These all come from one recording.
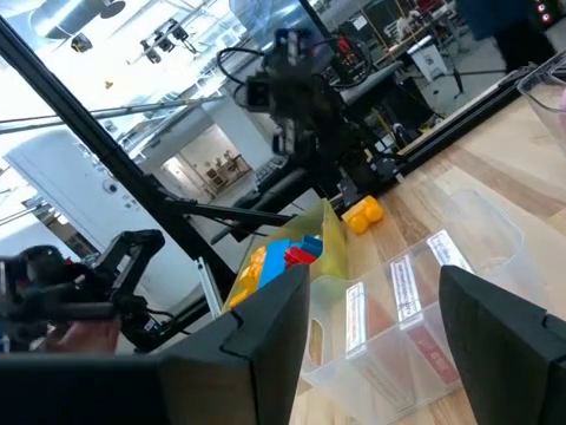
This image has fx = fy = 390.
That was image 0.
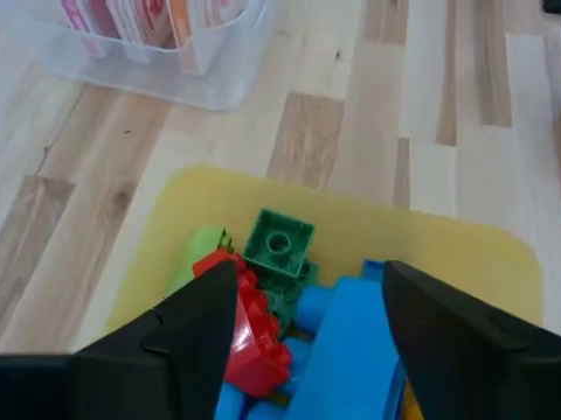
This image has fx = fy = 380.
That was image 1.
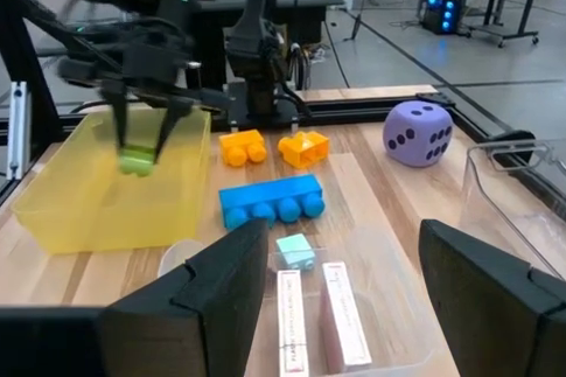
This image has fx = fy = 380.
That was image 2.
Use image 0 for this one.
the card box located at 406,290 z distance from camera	0.305 meters
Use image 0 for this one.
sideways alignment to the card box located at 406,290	right 0.042 meters
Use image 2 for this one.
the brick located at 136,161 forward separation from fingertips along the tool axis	0.300 meters
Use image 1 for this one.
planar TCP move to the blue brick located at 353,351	right 0.025 meters, down 0.066 meters
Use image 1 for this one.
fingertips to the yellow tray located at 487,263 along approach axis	0.136 meters
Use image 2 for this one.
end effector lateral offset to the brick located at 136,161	left 0.202 meters
